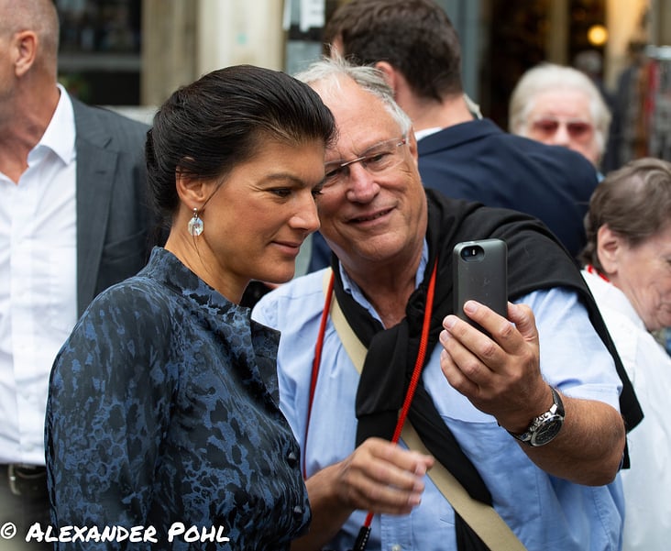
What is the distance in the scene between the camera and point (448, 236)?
2750 mm

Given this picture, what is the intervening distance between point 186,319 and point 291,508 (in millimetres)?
445

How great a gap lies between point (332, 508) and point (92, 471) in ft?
2.34

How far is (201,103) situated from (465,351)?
2.37 ft

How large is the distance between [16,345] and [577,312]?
6.23 feet

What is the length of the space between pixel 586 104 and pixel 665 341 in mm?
1758

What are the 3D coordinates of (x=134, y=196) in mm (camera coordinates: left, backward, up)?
(695, -3627, 272)

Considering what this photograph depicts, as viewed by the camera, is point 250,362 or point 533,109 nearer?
point 250,362

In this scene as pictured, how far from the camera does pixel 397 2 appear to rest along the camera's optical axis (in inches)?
160

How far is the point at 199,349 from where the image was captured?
2004 millimetres

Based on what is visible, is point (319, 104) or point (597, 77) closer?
point (319, 104)

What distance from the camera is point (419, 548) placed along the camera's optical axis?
254 cm

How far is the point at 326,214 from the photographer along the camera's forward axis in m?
2.76

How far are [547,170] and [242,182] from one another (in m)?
2.01

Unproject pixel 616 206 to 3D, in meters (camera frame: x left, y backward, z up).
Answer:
(-0.90, -3.36, 0.22)

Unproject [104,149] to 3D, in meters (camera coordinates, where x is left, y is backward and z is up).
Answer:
(0.81, -3.67, 0.44)

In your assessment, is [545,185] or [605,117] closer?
[545,185]

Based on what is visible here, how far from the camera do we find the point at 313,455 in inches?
108

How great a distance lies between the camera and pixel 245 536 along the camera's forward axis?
2004mm

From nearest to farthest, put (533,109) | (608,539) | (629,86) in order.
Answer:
(608,539) → (533,109) → (629,86)

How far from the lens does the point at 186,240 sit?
2158 millimetres

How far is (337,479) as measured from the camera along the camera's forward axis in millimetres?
2277

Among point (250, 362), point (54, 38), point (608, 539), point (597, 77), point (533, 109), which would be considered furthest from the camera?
point (597, 77)
